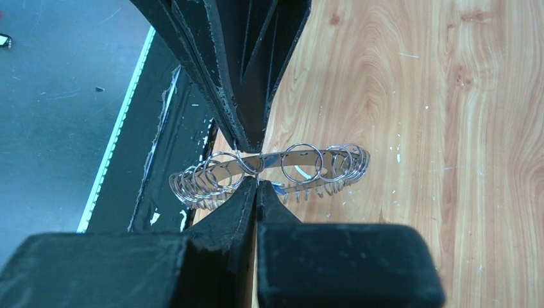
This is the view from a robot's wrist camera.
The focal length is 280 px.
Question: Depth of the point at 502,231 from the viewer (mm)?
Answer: 270mm.

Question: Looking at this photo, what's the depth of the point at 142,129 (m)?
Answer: Approximately 0.348m.

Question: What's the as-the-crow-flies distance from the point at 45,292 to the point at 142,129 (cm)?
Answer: 34.9cm

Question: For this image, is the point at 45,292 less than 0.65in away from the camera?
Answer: No

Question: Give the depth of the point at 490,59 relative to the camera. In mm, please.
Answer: Somewhere near 320mm.

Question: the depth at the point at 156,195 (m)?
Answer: Estimated at 0.325m.

